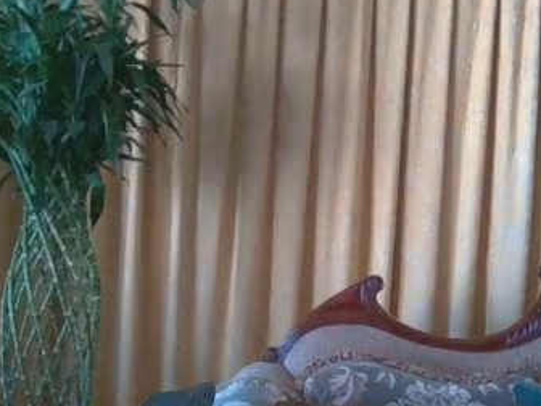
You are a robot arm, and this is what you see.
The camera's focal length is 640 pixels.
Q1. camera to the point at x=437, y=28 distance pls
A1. 8.3 ft

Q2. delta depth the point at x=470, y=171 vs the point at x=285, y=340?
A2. 1.4 ft

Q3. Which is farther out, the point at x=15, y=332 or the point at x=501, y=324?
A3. the point at x=501, y=324

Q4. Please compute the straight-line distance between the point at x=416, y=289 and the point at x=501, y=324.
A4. 1.2 ft

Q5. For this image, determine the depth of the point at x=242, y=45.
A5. 8.8 ft

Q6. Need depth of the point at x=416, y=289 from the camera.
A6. 8.2 ft

